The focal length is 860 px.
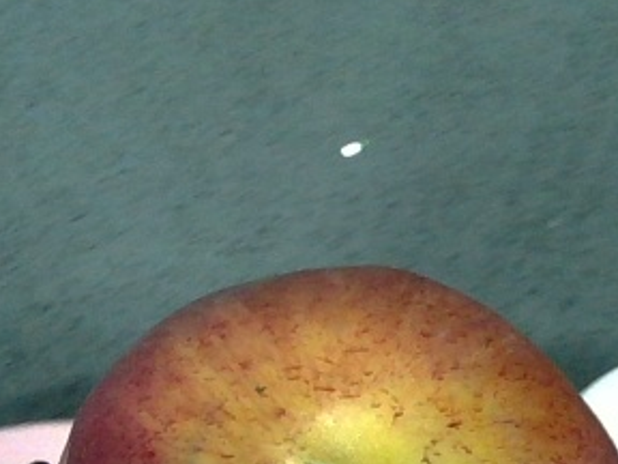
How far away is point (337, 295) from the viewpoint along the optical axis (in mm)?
99

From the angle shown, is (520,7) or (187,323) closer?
(187,323)

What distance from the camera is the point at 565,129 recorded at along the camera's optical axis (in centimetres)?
36.5

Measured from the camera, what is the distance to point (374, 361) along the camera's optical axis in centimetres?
9.2

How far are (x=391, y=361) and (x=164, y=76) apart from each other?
11.85 inches

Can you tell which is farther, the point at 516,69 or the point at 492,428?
the point at 516,69

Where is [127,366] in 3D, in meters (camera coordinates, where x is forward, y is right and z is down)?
(0.098, -0.021, 0.016)

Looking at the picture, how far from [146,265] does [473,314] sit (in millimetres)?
225

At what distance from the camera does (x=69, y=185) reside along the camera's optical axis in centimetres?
33.3

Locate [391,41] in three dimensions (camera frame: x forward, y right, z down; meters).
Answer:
(0.394, 0.036, -0.084)

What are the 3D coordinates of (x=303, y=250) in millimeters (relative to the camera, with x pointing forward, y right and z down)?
(319, -2, 7)

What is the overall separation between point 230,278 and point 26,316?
0.073 metres

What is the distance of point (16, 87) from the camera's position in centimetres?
36.5

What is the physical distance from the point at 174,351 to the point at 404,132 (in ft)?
0.901

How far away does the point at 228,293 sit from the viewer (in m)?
0.102

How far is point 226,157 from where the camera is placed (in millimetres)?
346

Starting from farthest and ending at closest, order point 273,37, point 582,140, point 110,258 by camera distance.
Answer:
point 273,37
point 582,140
point 110,258

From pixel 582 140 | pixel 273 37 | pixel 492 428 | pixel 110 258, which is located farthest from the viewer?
pixel 273 37

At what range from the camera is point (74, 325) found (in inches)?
11.52

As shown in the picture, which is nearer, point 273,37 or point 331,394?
point 331,394

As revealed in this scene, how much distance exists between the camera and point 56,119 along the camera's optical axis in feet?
1.164

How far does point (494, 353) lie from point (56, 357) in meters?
0.219

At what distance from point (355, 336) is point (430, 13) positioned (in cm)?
33.6
